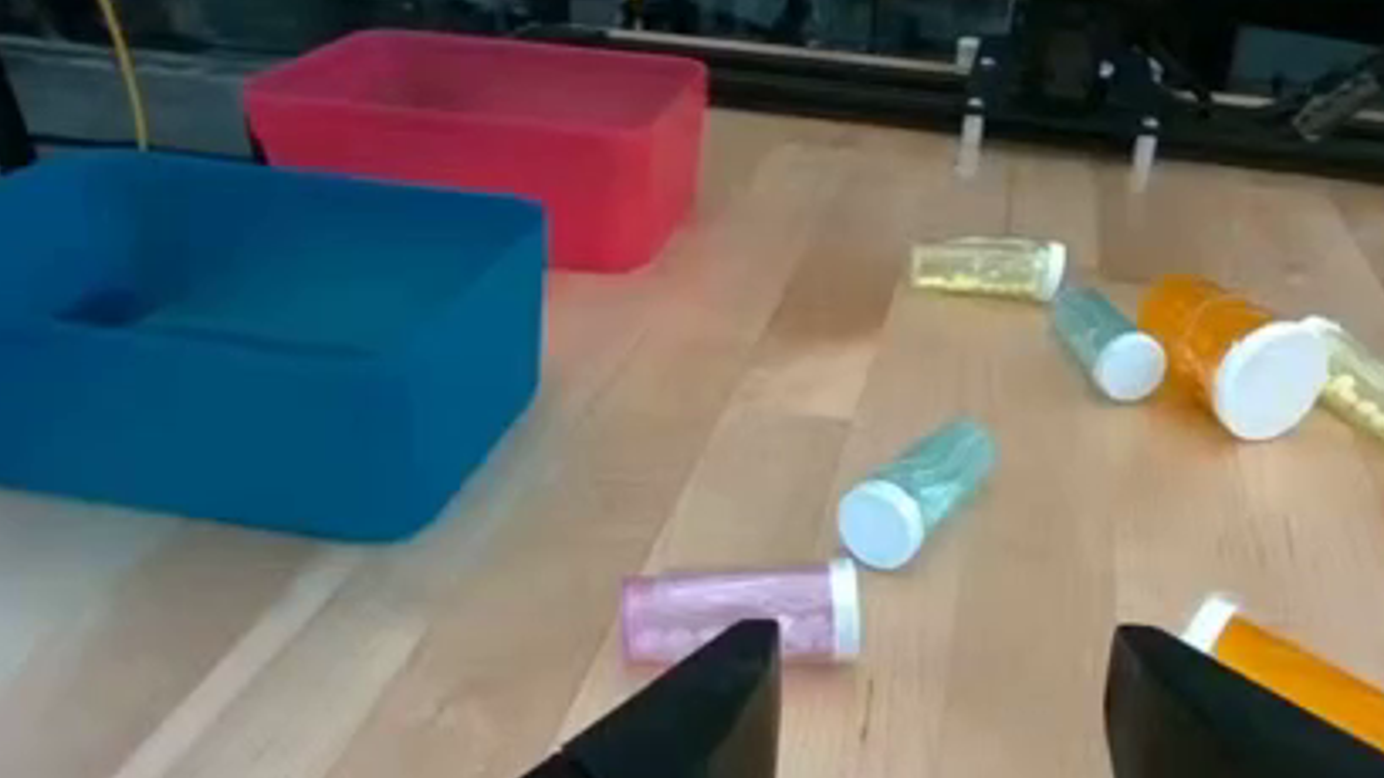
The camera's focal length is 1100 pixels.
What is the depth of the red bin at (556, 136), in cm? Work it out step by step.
Real size: about 19.5 cm
Edges: (251, 125), (696, 169)
Size in pixels = sqrt((696 - 251)^2 + (169 - 125)^2) = 447 px
Depth = focal length * real size / size in pixels = 1100 * 19.5 / 447 = 48.0 cm
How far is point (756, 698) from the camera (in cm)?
8.7
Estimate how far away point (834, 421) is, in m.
0.406
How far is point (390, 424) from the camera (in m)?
0.303
